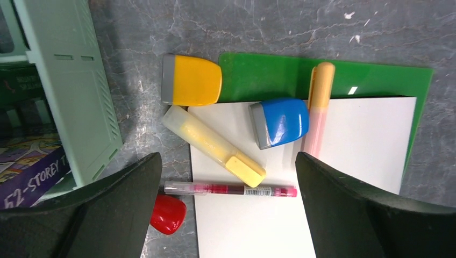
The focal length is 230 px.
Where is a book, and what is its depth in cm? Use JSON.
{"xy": [34, 162], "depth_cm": 13.1}
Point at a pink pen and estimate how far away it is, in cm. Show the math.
Position in the image: (322, 77)
Edges: (308, 107), (326, 111)
Size in the image = sqrt((326 - 308)^2 + (111 - 107)^2) = 18 px
Real size: about 1.8 cm
Depth = focal length * real size / size in the image = 230 * 1.8 / 18 = 23.0 cm
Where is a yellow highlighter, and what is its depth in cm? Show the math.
Position in the image: (179, 121)
Edges: (166, 112), (262, 180)
Size in the image = sqrt((262 - 166)^2 + (180 - 112)^2) = 118 px
Real size: about 11.5 cm
Depth = focal length * real size / size in the image = 230 * 11.5 / 118 = 22.4 cm
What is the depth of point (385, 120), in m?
0.24
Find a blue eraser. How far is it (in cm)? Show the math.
Position in the image: (279, 115)
Edges: (253, 127), (308, 115)
Size in the image = sqrt((308 - 253)^2 + (127 - 115)^2) = 56 px
Real size: about 5.3 cm
Depth = focal length * real size / size in the image = 230 * 5.3 / 56 = 21.8 cm
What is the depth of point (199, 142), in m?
0.22
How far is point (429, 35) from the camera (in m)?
0.26
